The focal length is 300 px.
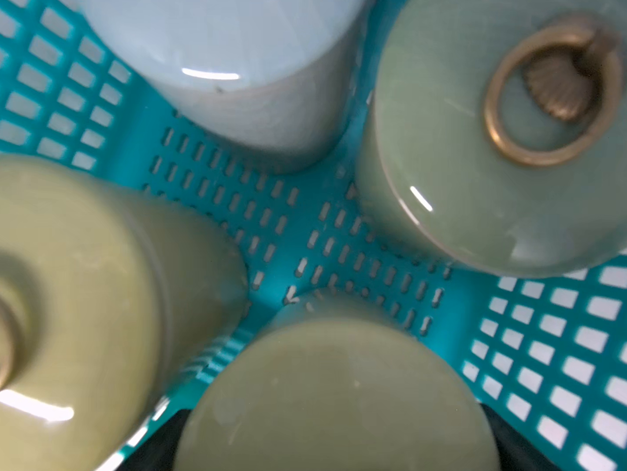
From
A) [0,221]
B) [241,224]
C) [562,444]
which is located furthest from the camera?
[241,224]

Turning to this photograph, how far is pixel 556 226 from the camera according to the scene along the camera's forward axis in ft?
0.234

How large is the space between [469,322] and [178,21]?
0.561ft

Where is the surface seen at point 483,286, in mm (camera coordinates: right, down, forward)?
(93, 26, 159)

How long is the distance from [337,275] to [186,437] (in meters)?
0.105

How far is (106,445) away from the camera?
0.070 meters

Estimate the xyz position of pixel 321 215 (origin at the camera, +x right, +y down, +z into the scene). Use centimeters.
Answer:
(0.5, -1.0, 16.5)

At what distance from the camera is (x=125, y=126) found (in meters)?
0.169

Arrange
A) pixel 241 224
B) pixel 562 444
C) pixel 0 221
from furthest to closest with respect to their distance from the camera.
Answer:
pixel 241 224
pixel 562 444
pixel 0 221

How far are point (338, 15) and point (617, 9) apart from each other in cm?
6.4

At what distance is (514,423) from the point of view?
0.431 ft

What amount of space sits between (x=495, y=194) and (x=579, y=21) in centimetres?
3.6

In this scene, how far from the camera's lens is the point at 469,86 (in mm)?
70

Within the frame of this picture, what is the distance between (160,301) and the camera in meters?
0.076

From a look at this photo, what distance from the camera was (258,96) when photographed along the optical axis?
7.9 centimetres

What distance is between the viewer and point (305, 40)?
7.1 cm

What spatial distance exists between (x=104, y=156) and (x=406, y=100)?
0.167 metres

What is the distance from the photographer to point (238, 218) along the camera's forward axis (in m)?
0.165

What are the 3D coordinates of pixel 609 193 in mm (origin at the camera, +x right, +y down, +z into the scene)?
(71, -9, 70)

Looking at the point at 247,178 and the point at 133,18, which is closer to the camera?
the point at 133,18

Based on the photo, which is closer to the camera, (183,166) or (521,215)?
(521,215)

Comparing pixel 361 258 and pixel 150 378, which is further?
pixel 361 258

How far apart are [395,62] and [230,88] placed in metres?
0.040
